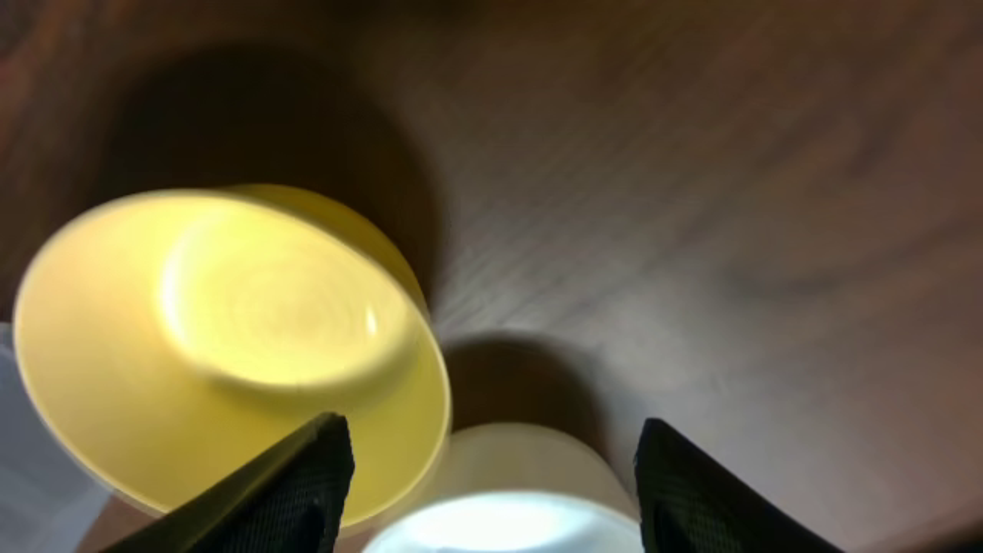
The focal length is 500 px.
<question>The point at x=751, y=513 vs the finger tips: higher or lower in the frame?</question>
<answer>Lower.</answer>
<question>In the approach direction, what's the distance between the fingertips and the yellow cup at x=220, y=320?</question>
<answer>82 millimeters.</answer>
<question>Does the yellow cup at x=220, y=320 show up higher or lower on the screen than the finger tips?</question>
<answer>Higher.</answer>
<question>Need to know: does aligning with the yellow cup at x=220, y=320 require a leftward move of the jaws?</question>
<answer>Yes.</answer>
